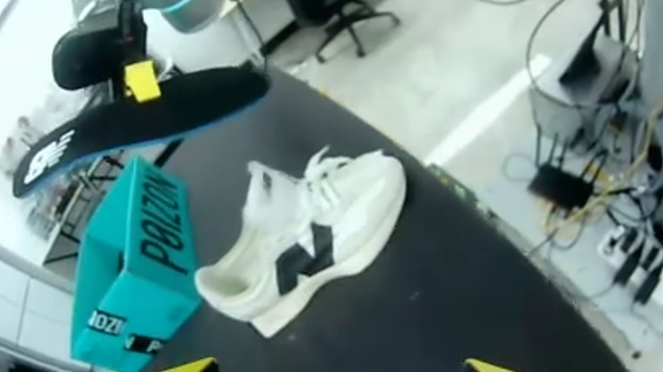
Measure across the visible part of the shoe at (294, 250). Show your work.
Actual size ~ 24.4 cm
Endpoints: (256, 328), (341, 158)
Size in the image = sqrt((341 - 256)**2 + (328 - 158)**2) = 190 px
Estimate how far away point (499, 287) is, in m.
0.313
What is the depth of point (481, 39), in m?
1.571
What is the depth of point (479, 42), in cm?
156.8
